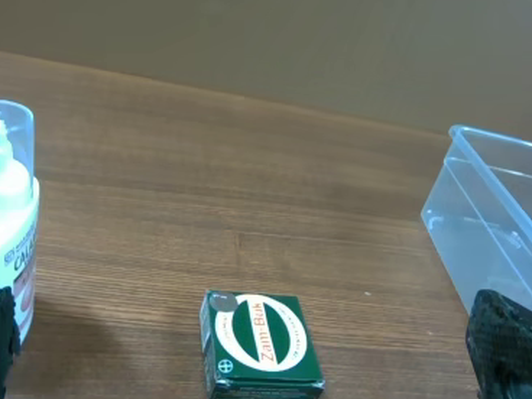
To point the jaws dead-on at the small green Zam-Buk box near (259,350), how much should they move horizontally and vertically in the end effector's frame?
Answer: right 0.008m; down 0.143m
From the tips of the fingers, how far forward along the approach axis is the small green Zam-Buk box?
Answer: 0.113m
